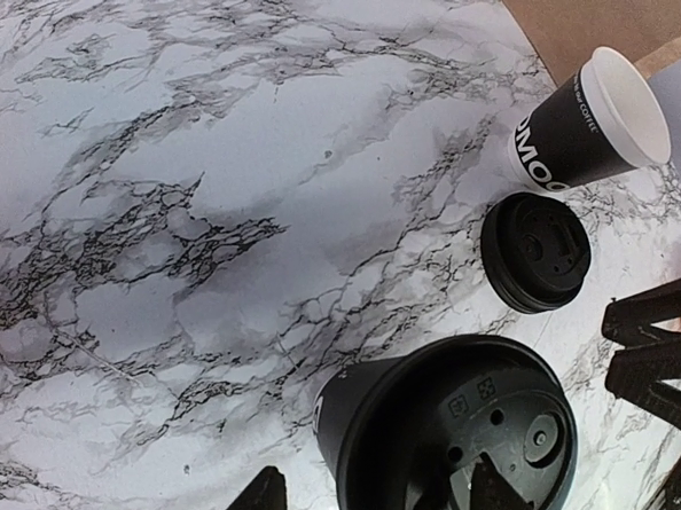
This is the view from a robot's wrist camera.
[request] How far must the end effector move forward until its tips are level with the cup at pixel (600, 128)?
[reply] 15.9 cm.
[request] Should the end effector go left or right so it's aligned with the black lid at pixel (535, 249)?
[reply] Right.
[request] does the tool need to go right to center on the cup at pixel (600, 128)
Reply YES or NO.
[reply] YES.
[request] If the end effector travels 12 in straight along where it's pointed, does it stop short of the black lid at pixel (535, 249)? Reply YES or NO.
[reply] NO.
